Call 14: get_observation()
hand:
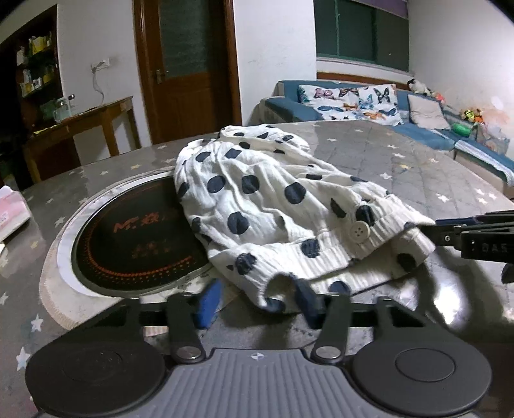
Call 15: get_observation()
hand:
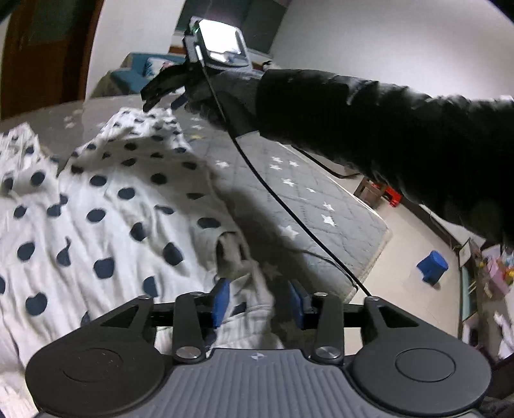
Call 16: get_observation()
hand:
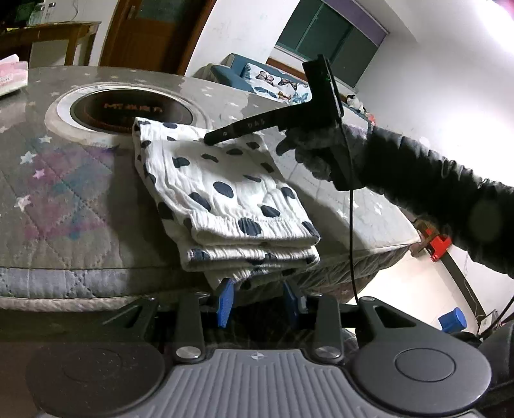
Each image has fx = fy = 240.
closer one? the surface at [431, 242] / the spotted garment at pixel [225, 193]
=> That's the spotted garment at pixel [225, 193].
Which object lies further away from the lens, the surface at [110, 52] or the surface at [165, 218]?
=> The more distant is the surface at [110, 52].
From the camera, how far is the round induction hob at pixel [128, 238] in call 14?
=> The camera is 242 millimetres from the round induction hob at pixel [128, 238] in call 14.
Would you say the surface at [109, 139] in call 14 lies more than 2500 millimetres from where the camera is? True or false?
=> False
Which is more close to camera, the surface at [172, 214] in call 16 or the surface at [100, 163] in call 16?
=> The surface at [172, 214] in call 16 is nearer.
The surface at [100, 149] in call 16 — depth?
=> 224 millimetres.
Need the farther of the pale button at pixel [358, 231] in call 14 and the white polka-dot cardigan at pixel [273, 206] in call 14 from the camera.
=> That's the white polka-dot cardigan.
